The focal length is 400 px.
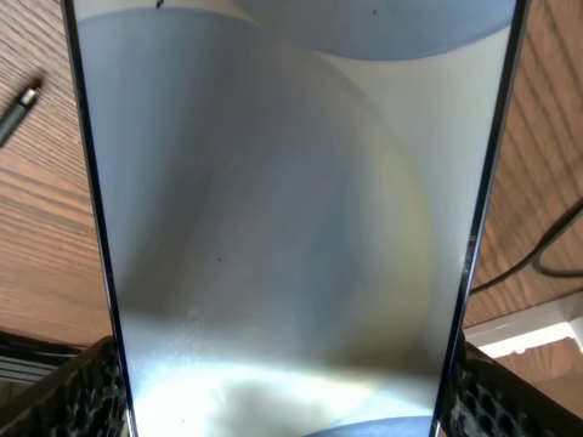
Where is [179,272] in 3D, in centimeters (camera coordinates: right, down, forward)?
(-2.3, 1.1, 8.0)

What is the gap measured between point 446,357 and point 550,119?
167mm

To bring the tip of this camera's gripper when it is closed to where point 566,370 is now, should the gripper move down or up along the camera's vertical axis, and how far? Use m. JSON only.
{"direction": "down", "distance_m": 0.214}

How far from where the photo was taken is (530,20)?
15.2cm

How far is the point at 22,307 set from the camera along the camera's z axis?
29.5 cm

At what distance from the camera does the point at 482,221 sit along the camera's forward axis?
0.075 metres

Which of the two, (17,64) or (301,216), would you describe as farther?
(17,64)

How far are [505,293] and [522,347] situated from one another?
0.095 meters

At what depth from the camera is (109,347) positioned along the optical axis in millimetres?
84

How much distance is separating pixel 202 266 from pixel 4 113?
5.28 inches

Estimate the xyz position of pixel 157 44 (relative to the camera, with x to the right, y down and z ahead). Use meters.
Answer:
(-0.022, -0.029, 0.065)

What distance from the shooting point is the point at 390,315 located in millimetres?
81

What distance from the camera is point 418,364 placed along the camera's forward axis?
84mm

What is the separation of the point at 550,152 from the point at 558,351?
17.97 inches

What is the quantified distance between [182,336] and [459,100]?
7.1 centimetres

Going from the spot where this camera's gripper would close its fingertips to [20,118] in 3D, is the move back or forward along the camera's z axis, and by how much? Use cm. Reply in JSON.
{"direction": "forward", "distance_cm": 6.3}

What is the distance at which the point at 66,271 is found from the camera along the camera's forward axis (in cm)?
26.1

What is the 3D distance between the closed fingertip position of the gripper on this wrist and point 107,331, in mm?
301

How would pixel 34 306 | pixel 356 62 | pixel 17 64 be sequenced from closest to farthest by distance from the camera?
pixel 356 62 → pixel 17 64 → pixel 34 306

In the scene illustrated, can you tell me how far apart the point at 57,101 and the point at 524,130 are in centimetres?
21.7

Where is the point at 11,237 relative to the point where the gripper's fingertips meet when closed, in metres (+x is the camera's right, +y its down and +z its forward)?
(-0.161, -0.023, 0.132)

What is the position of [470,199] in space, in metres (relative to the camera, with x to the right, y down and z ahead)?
(0.033, -0.003, 0.072)

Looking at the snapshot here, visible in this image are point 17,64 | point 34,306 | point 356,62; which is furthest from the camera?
point 34,306

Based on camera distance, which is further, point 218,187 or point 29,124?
point 29,124

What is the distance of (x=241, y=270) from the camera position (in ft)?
0.260

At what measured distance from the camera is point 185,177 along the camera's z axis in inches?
2.86
